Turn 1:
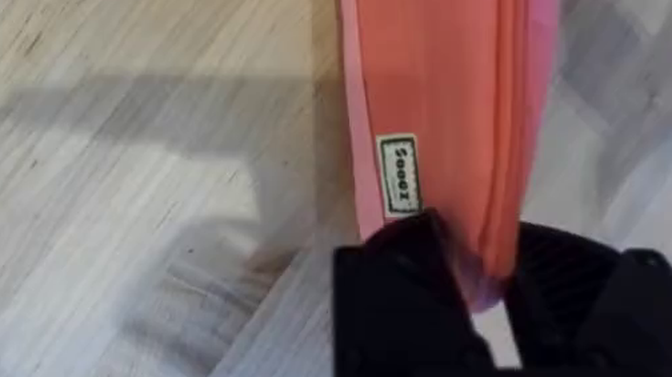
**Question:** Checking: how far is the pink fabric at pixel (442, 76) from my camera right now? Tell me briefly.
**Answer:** I'd estimate 0.187 m.

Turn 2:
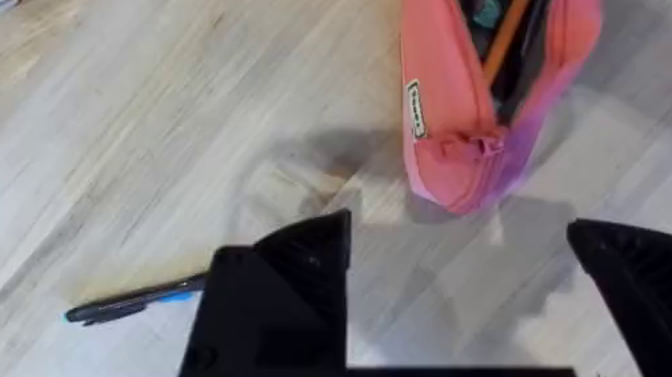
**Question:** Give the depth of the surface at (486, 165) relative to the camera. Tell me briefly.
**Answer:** Its depth is about 0.254 m.

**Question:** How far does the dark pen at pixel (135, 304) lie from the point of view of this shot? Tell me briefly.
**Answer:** 0.352 m.

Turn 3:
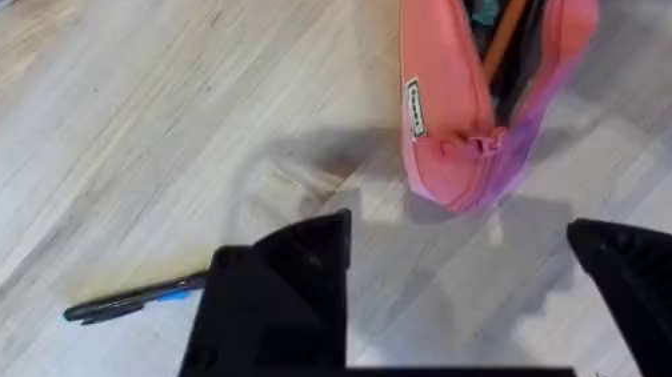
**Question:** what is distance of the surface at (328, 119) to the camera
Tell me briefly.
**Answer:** That's 0.345 m.

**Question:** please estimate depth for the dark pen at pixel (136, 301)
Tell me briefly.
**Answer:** About 0.351 m from the camera.

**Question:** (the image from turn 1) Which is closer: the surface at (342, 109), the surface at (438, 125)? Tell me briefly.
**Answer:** The surface at (438, 125) is nearer.

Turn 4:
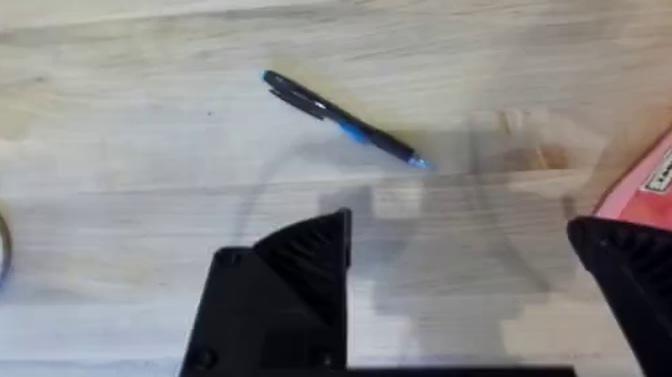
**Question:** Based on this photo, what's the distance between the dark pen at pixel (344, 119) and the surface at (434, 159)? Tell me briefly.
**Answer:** Straight line: 0.074 m.

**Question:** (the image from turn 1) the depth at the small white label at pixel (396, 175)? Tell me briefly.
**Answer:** Close to 0.206 m.

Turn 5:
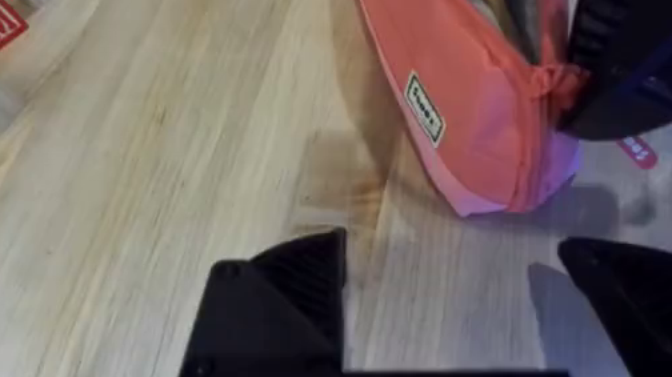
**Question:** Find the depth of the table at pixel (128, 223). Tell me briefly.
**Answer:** It's 0.284 m away.

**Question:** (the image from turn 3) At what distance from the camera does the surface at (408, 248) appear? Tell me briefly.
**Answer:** Approximately 0.338 m.

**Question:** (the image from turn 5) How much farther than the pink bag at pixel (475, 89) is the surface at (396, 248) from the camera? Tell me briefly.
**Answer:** The surface at (396, 248) sits 0.066 m further back.

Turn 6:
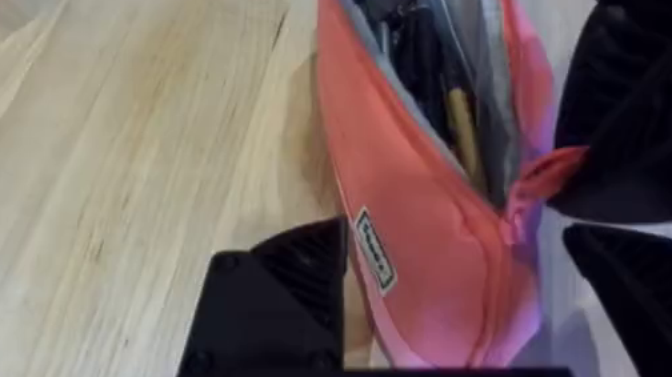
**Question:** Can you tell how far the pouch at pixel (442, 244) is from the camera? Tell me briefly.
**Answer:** About 0.174 m.

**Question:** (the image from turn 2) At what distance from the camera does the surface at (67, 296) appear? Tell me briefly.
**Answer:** It's 0.362 m away.

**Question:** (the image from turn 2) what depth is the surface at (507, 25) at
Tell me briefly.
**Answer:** 0.300 m, roughly.

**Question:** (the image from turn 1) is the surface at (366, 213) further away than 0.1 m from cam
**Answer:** yes

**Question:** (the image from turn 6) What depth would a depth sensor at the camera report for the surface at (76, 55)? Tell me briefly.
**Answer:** 0.307 m or so.

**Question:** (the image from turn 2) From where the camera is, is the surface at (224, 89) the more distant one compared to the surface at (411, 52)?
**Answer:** yes

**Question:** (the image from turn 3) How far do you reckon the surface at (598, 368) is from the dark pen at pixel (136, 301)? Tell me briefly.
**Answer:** I'd say 0.327 m.

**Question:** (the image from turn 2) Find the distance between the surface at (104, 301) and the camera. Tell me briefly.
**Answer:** That's 0.358 m.

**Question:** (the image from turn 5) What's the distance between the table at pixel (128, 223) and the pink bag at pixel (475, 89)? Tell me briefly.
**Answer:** Straight line: 0.206 m.

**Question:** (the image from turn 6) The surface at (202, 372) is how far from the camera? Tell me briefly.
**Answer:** 0.123 m.

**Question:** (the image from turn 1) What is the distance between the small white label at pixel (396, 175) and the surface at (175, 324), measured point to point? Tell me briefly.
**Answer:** I'd say 0.126 m.

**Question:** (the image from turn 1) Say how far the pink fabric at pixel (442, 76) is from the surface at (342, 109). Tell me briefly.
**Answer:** Approximately 0.069 m.

